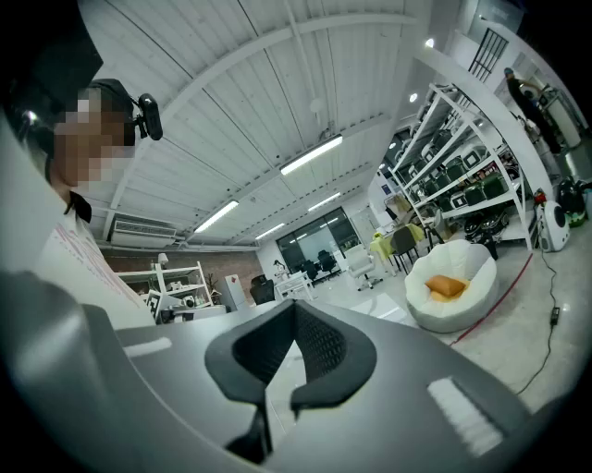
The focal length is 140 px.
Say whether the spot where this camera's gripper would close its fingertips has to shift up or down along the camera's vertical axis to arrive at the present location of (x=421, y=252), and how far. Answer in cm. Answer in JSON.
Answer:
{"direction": "down", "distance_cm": 37.8}

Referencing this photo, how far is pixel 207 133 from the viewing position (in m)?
1.367

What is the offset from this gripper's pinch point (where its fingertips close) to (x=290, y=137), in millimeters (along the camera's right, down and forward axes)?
(-82, -1597, 1909)

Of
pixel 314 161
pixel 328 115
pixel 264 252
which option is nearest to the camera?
pixel 328 115

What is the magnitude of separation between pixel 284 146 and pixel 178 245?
10.997ft

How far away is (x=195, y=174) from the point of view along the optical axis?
5.980 ft

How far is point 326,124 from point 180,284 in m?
4.172

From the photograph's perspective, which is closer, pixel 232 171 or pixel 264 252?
pixel 232 171

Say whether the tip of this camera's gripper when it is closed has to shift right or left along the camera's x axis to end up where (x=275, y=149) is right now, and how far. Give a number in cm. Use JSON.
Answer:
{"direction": "left", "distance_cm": 34.7}

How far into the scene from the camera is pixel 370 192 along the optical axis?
17.454 feet

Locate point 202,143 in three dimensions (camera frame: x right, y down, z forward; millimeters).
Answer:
(-1237, -1165, 1451)

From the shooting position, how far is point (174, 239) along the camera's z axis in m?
2.586

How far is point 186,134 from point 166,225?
2190 mm

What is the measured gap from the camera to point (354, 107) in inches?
70.39

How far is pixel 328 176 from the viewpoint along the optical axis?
3.774 meters

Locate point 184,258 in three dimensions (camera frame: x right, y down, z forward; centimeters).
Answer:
(-305.0, 71.1, 319.5)

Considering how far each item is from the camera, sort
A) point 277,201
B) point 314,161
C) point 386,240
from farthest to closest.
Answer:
1. point 277,201
2. point 314,161
3. point 386,240

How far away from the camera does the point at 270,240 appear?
199.47 inches

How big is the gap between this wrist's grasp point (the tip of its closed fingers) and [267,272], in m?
5.027

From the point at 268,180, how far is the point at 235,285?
2970 millimetres

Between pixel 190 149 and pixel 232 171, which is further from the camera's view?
pixel 232 171

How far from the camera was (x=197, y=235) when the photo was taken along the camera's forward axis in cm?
346.0

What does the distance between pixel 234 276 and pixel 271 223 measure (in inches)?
82.07

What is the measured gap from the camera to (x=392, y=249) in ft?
7.569

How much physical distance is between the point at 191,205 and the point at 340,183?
156.58 inches

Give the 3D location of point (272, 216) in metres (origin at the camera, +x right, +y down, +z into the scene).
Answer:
(-0.798, -0.520, 4.594)

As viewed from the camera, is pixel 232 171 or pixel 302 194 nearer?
pixel 232 171
